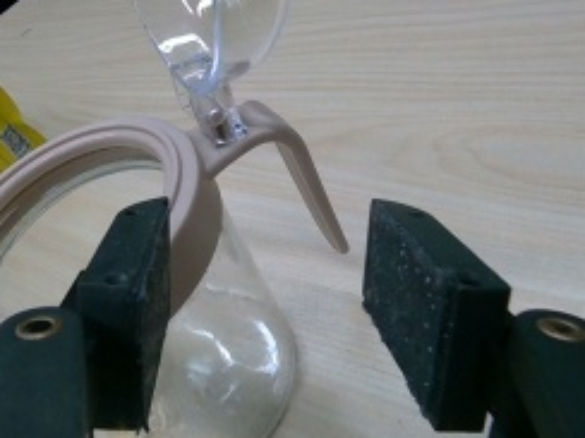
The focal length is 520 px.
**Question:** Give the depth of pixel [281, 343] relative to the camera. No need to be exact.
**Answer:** Its depth is about 20 centimeters.

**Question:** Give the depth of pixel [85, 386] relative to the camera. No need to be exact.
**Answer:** Its depth is about 6 centimeters.

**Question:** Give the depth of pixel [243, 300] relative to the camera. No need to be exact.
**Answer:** Its depth is about 21 centimeters.

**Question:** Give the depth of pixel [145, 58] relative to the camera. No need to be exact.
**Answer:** Its depth is about 39 centimeters.

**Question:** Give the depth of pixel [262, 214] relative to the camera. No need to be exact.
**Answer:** Its depth is about 25 centimeters.

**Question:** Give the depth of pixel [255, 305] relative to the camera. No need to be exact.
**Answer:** Its depth is about 21 centimeters.

